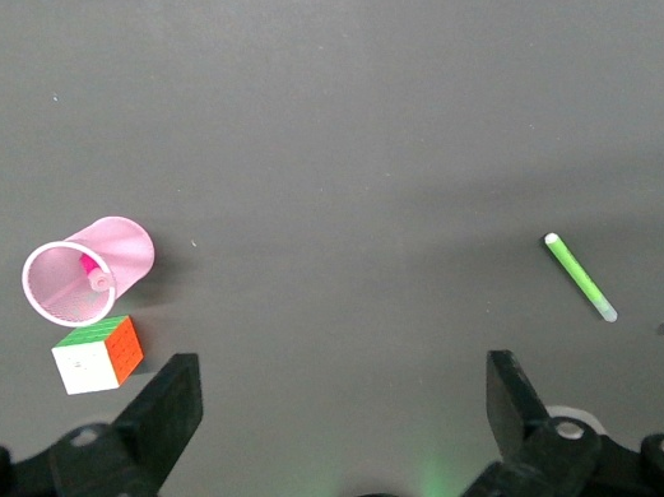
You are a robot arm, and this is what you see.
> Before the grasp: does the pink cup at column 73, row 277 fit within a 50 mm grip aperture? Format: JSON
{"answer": false}
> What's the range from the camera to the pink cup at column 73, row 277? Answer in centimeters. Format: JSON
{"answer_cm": 53.0}
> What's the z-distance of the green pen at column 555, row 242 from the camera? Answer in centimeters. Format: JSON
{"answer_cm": 54.9}
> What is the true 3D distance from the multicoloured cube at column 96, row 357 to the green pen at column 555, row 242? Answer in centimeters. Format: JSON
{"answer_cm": 52.2}
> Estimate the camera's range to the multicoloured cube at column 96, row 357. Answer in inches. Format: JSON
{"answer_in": 21.2}
